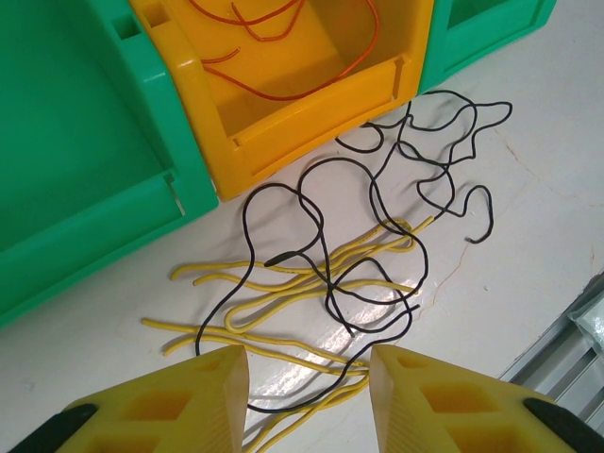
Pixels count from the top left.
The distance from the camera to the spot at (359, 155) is 0.22 meters.
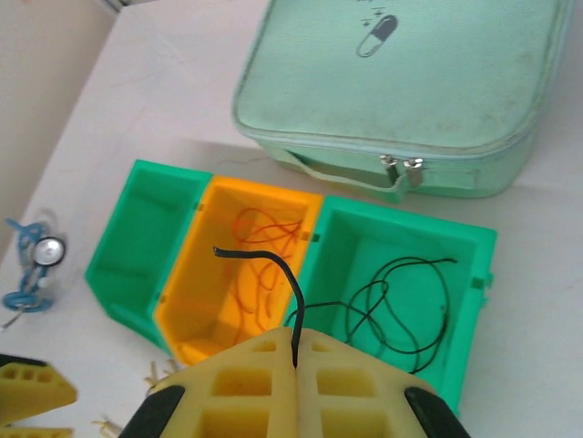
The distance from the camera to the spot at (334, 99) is 0.29 meters.
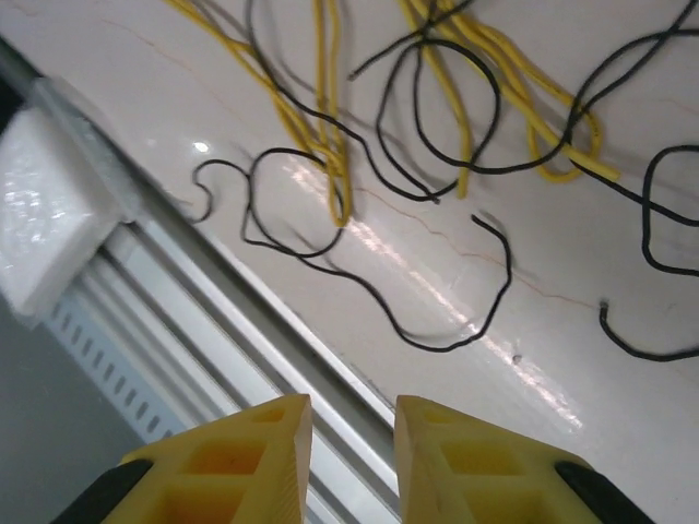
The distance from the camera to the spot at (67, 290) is 0.26 meters.
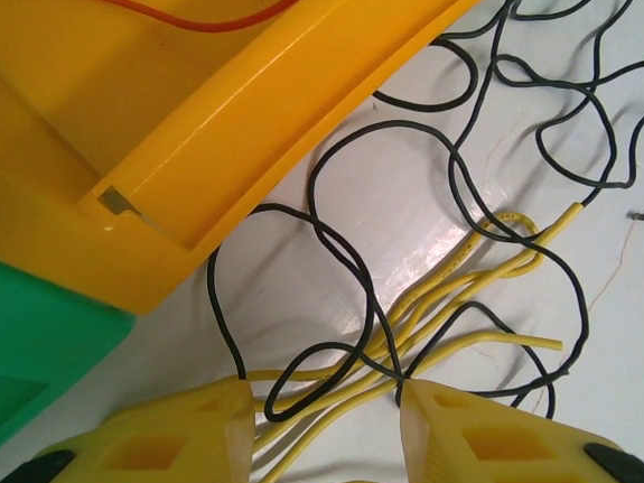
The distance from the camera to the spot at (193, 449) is 0.06 meters.
